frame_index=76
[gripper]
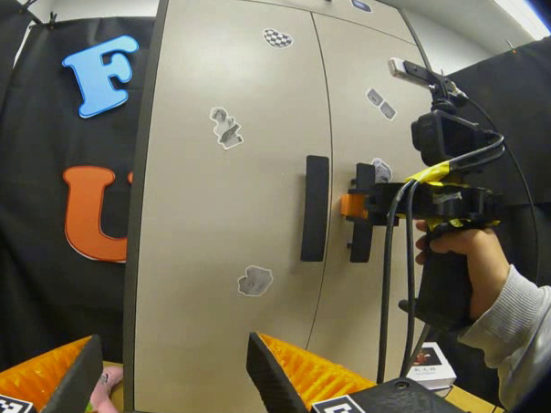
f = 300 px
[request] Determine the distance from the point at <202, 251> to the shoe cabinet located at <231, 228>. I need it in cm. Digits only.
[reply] 4.9
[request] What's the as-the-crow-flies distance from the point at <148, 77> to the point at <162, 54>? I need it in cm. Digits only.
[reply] 5.1
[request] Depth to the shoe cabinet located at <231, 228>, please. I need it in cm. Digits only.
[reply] 36.4
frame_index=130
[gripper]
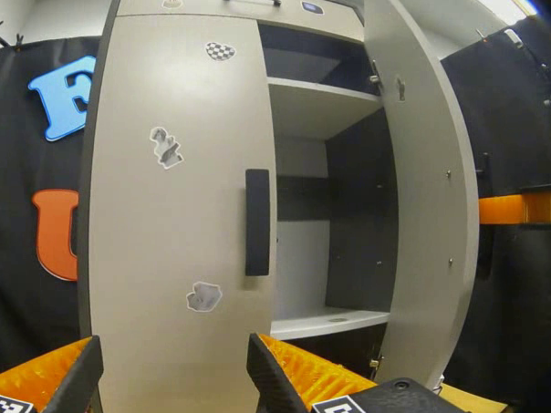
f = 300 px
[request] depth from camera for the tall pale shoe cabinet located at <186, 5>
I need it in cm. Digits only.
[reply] 39.2
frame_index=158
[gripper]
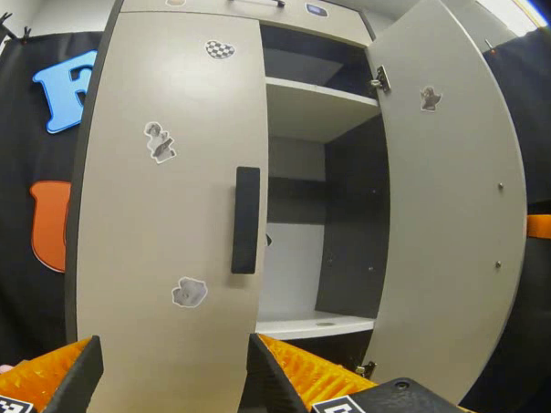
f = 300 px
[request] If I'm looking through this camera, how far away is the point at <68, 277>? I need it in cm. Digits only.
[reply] 29.7
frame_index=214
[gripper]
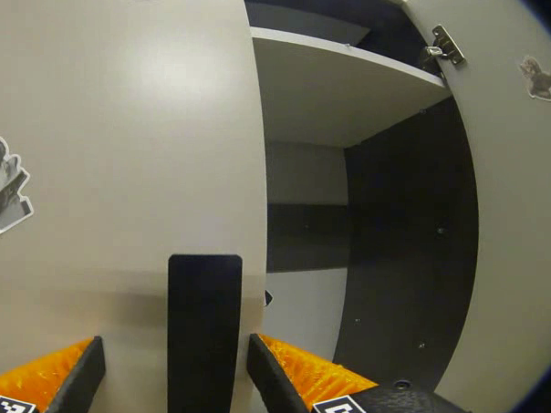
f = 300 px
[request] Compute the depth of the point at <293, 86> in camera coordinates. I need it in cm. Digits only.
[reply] 27.4
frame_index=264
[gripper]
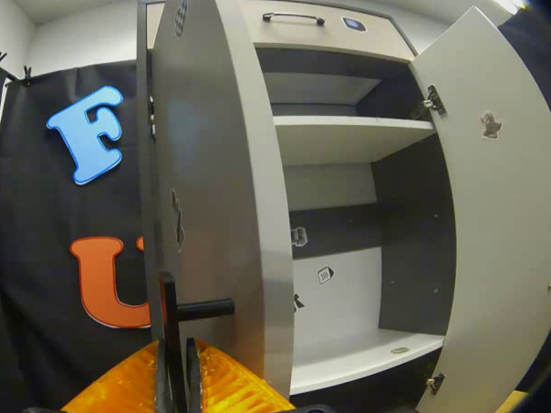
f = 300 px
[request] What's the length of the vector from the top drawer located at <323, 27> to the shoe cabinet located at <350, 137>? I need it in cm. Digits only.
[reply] 22.2
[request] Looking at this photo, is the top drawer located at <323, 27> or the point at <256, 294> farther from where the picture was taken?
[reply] top drawer located at <323, 27>
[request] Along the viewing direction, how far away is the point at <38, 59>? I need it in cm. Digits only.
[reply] 108.3
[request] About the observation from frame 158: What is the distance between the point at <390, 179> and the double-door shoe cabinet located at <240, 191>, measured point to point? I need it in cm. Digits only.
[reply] 30.0
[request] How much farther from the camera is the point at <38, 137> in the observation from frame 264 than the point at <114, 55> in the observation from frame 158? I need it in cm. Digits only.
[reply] 29.9
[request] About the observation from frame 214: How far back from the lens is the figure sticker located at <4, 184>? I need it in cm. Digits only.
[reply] 10.6
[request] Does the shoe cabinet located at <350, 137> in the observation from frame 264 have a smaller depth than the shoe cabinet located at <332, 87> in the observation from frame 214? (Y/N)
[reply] N
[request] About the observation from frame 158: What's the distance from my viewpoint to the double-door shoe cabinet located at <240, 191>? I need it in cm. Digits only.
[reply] 35.2
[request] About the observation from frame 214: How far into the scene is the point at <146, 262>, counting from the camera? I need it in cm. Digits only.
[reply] 13.0
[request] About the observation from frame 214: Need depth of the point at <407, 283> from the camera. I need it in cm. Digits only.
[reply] 37.0
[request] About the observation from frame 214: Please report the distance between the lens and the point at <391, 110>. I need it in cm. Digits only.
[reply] 33.8
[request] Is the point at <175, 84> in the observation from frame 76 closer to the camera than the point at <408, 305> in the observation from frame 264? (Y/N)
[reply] Y
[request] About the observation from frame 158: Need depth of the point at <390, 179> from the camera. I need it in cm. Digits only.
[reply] 50.4
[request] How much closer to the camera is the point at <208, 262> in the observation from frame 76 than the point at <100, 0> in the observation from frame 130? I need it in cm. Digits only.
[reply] 65.9
